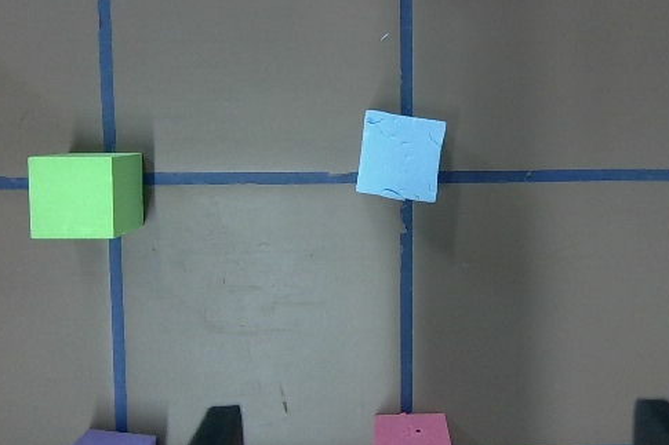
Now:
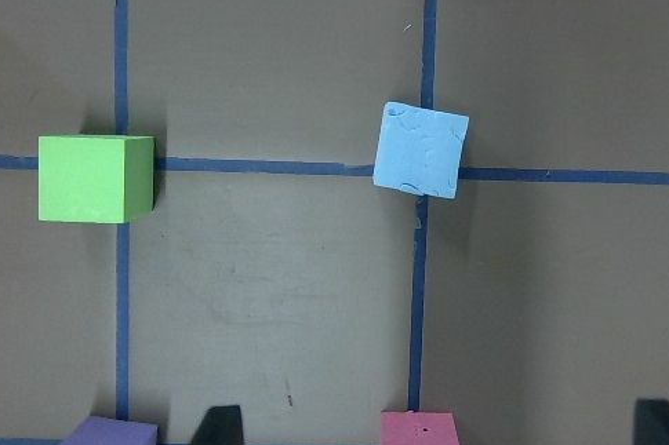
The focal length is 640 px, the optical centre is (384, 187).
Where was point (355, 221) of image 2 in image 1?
[341, 228]
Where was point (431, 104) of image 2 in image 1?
[410, 110]
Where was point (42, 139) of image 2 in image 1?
[31, 160]
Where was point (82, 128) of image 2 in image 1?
[71, 147]
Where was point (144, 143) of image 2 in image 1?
[132, 160]
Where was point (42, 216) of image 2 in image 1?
[34, 235]
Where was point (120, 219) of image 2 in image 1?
[111, 235]
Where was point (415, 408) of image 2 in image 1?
[408, 410]
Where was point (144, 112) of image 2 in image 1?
[131, 129]
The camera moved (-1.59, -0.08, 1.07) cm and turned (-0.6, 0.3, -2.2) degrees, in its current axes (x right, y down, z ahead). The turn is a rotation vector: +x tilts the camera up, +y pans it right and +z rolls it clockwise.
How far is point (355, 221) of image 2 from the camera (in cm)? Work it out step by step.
In image 1: (341, 228)
Lens distortion: small
Corrected for the turn = (341, 228) rotated by (0.6, -0.3, 2.2) degrees = (336, 220)
Shift in x = 336 - 355 = -19 px
Pixels from centre = 336 - 384 = -48 px
Depth = (focal length * move right - pixels from centre * move ahead) / shift = (640 * (-1.59) - (-48) * 1.07) / (-19) = (-1017.6 - (-51.36)) / (-19) = -966.24 / (-19) = 50.9 cm
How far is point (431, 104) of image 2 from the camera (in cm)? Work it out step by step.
In image 1: (410, 110)
Lens distortion: small
Corrected for the turn = (410, 110) rotated by (0.6, -0.3, 2.2) degrees = (410, 104)
Shift in x = 410 - 431 = -21 px
Pixels from centre = 410 - 384 = 26 px
Depth = (focal length * move right - pixels from centre * move ahead) / shift = (640 * (-1.59) - 26 * 1.07) / (-21) = (-1017.6 - 27.82) / (-21) = -1045.42 / (-21) = 49.8 cm
